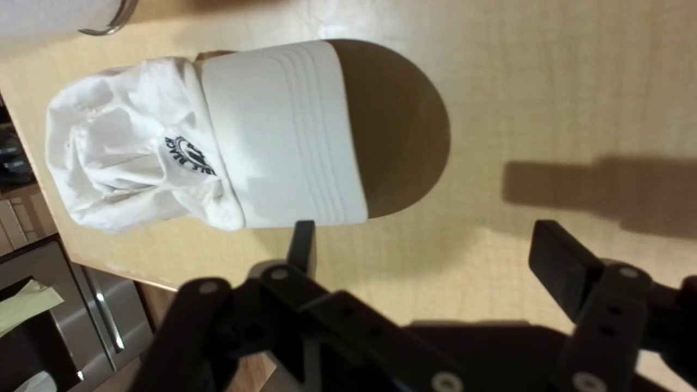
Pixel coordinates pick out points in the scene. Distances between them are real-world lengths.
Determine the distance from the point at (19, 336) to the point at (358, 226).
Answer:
1979 millimetres
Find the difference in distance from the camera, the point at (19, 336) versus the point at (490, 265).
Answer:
1384 millimetres
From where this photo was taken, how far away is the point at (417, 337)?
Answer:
82 millimetres
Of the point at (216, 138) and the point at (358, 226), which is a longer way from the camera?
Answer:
the point at (358, 226)
